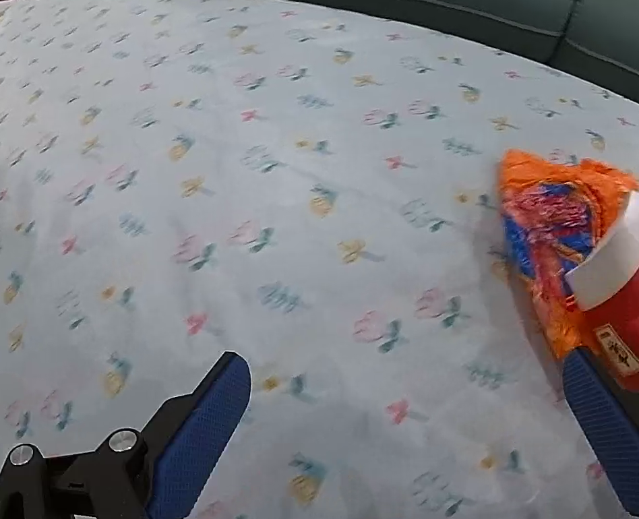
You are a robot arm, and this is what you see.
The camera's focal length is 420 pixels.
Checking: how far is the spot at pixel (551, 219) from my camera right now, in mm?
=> Its depth is about 174 millimeters.
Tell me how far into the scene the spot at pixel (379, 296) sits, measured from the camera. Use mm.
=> I'd say 188 millimeters.
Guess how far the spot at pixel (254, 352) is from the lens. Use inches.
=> Maybe 7.0 inches.
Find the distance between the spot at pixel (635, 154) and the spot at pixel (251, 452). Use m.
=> Straight line: 0.303 meters.
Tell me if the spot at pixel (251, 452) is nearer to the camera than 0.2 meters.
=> yes
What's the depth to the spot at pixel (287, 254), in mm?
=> About 200 millimeters.
